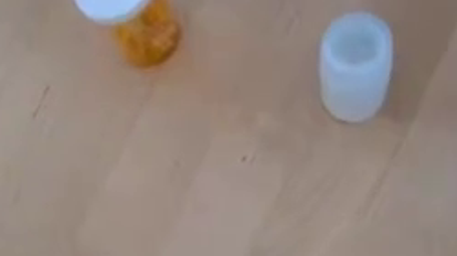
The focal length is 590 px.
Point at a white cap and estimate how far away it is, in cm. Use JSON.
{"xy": [125, 8], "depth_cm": 30.0}
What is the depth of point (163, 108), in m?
0.35
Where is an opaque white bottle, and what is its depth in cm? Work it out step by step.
Pixel: (355, 66)
Edge pixels: (318, 66), (392, 66)
Apparent span = 392 - 318 = 74 px
True span ~ 3.2 cm
Depth = focal length * true span / apparent span = 590 * 3.2 / 74 = 25.5 cm
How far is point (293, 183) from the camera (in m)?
0.32
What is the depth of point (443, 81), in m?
0.31
